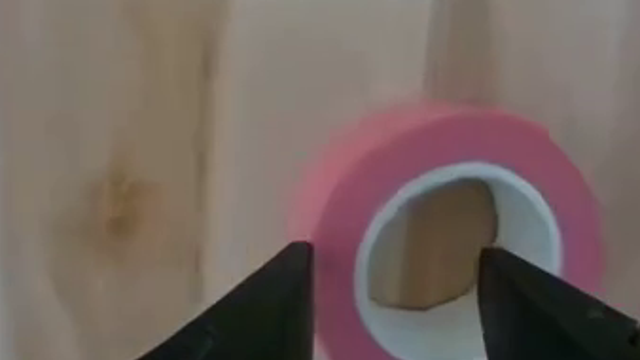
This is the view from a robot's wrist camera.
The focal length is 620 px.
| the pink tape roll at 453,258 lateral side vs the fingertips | Right |
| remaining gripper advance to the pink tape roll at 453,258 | 3.8 cm |
